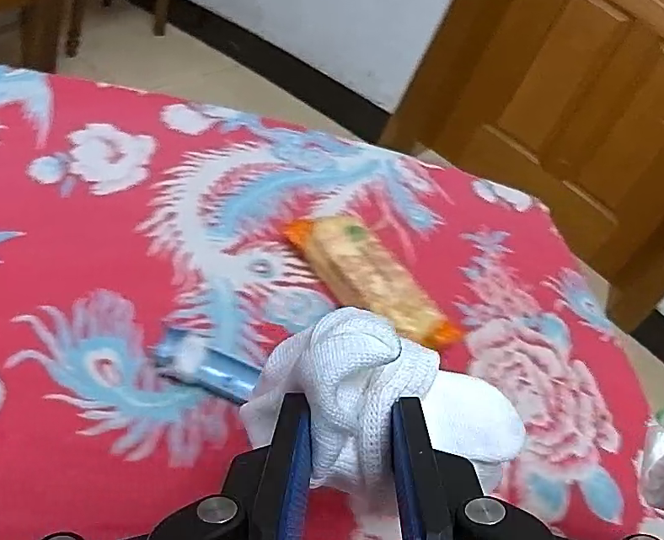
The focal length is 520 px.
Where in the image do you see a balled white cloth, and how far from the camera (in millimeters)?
(369, 399), 120 millimeters

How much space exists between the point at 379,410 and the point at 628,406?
0.287 m

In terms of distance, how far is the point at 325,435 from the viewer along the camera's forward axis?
0.116 m

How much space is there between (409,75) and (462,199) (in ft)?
3.746

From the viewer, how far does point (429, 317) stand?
28.3 cm

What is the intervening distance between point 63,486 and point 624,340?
1556 mm

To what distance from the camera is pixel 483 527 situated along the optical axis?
7.0cm

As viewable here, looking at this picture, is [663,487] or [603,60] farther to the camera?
[603,60]

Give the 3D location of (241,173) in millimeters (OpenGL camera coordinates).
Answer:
(-61, 65, -341)

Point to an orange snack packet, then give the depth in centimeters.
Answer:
[373,281], 28.1 centimeters

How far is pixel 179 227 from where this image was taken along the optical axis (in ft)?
0.935

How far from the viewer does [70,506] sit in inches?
6.40

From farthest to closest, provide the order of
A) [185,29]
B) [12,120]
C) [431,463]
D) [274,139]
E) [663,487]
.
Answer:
[185,29]
[274,139]
[12,120]
[663,487]
[431,463]

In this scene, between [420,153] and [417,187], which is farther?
[420,153]

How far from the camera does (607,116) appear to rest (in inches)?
53.68

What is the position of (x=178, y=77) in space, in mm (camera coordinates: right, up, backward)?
(-490, 605, -1519)

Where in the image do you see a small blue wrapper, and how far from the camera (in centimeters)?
(205, 366), 21.6 centimeters

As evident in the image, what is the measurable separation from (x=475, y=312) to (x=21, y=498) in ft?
0.910

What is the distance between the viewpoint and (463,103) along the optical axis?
159.2cm

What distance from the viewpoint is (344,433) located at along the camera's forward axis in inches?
4.57
